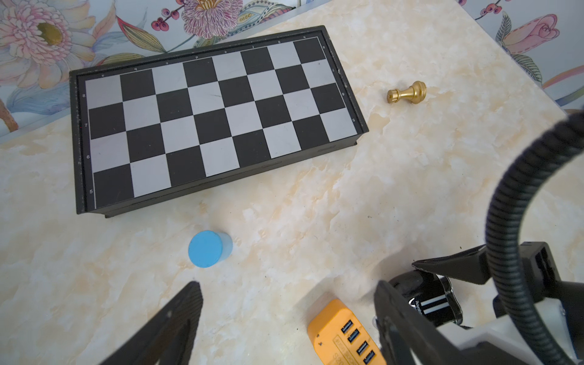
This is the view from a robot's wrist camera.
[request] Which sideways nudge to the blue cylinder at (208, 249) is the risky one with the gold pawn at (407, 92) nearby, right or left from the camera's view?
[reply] Right
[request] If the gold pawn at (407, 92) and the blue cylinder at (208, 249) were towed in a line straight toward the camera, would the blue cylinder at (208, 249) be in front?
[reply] Yes
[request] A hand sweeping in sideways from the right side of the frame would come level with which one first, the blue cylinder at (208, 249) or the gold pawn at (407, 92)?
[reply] The gold pawn
